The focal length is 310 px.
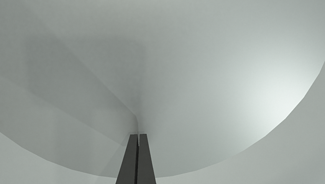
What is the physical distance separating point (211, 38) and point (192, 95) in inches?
1.03

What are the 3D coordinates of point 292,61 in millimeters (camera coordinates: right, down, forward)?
(50, -12, 120)

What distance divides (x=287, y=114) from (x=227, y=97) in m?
0.030

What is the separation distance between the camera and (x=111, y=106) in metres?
0.127

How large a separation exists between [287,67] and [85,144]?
0.299 feet

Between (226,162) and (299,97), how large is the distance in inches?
1.82

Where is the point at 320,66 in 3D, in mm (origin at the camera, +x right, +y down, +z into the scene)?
(62, -10, 123)

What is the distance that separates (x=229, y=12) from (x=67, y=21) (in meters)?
0.056

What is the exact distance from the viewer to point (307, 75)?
0.125 m

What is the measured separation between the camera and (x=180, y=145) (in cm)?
14.2

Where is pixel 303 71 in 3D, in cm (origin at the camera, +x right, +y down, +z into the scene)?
(5.6, -0.8, 12.3)

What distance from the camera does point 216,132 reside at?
0.139m

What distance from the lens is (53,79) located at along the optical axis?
0.385 ft

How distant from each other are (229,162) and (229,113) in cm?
3.1

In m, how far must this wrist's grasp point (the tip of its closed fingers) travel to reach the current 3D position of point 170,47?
0.048

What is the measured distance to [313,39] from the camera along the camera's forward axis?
0.379 feet

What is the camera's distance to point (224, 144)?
0.144 m

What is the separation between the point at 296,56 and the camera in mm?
119

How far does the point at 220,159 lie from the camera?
15.0cm
